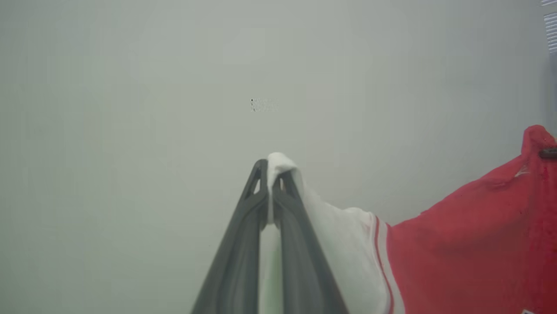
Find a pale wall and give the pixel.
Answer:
[173,87]

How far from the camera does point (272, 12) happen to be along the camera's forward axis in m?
0.519

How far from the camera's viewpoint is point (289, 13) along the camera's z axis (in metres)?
0.523

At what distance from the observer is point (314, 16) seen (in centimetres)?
52.8
